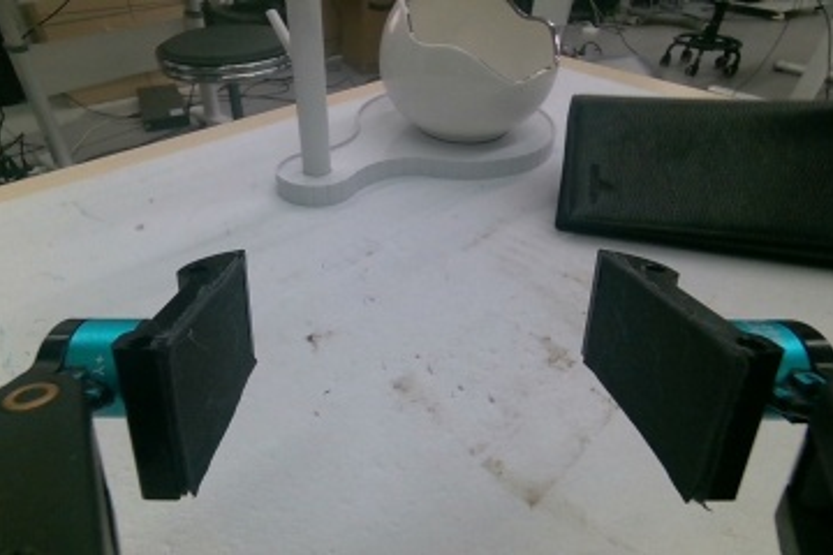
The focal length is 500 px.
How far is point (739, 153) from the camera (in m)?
0.30
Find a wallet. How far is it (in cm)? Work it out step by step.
Pixel: (711, 174)
Edge pixels: (710, 248), (714, 100)
Apparent size = √((714 − 710)² + (248 − 100)²) = 148 px
Real size ≈ 9.2 cm
Depth = focal length × real size ÷ apparent size = 500 × 9.2 ÷ 148 = 31.1 cm
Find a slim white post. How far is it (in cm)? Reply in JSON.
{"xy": [311, 91], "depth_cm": 31.7}
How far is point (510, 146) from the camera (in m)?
0.39
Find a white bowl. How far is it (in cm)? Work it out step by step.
Pixel: (468, 61)
Edge pixels: (380, 71), (554, 71)
Apparent size = 554 − 380 = 174 px
Real size ≈ 12.4 cm
Depth = focal length × real size ÷ apparent size = 500 × 12.4 ÷ 174 = 35.6 cm
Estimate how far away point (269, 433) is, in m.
0.20
